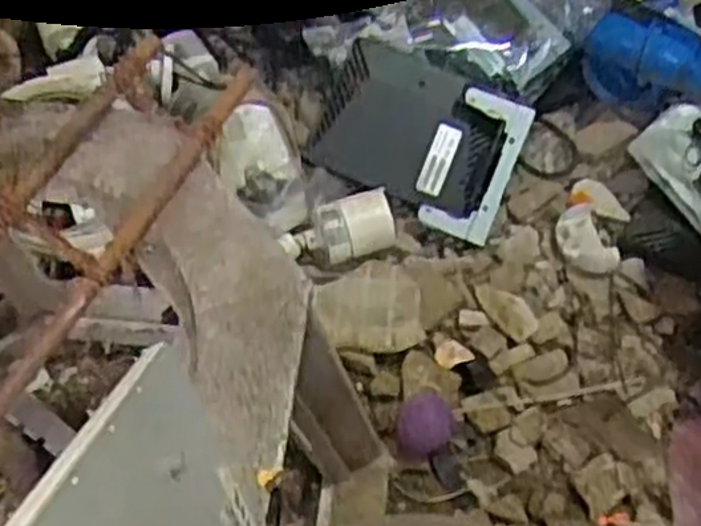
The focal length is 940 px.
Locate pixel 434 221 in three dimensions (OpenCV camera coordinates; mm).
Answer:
(89, -44, 987)

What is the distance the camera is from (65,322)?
54.7 cm

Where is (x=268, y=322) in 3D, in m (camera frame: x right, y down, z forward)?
(-0.047, 0.034, 0.541)

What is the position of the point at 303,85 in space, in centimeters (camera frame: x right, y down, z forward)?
(-5.5, -20.9, 111.2)

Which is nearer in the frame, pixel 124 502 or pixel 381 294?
pixel 124 502

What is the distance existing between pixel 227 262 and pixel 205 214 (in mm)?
40

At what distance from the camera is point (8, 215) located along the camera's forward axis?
58.0cm

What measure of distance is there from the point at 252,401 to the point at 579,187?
612 mm

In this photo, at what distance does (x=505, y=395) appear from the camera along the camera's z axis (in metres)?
0.903

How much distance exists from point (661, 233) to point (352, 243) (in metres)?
0.320

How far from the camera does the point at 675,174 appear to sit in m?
0.951

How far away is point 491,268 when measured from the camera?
976mm

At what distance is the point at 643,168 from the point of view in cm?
97.7

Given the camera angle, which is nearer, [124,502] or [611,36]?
[124,502]

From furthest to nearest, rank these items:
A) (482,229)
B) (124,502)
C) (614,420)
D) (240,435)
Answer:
(482,229), (614,420), (240,435), (124,502)

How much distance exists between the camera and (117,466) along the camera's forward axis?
0.313 metres

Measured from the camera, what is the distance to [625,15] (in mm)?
1012

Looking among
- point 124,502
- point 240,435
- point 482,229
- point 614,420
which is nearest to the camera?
point 124,502

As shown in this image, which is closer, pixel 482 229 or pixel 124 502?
pixel 124 502

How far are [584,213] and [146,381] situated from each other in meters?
0.701

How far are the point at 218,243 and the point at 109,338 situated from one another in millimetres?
384

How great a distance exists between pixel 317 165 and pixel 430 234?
14.2cm

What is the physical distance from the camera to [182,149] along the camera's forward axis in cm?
58.9
